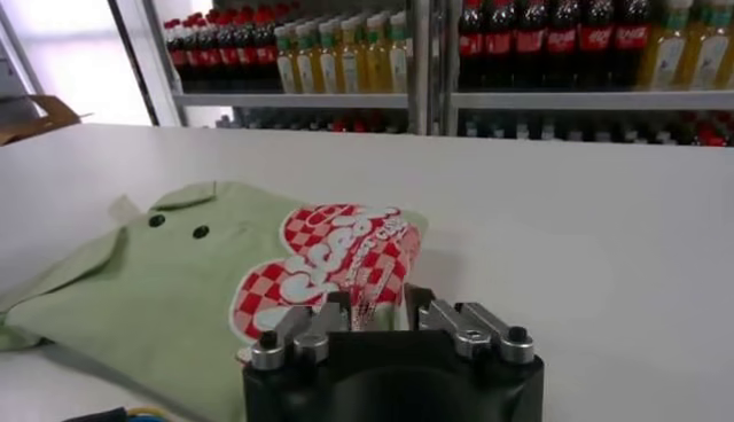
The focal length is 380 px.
How far off is the fabric seen at column 194, row 287 from the point at column 598, row 200?
Answer: around 37 cm
How far off is the point at column 236, row 154 from whoever took this picture?
Answer: around 57 cm
Quick one: the point at column 115, row 59 or the fabric seen at column 194, row 287, which is farther out from the camera?
Answer: the point at column 115, row 59
I want to know how far the point at column 36, row 106 is from the camera.
Answer: around 264 cm
Range to the point at column 163, row 110?
Answer: around 228 cm
Which has the larger depth value, the point at column 598, row 200 or the point at column 36, row 80?
Answer: the point at column 36, row 80
Give me the depth of the point at column 549, row 299.
Answer: around 27 cm
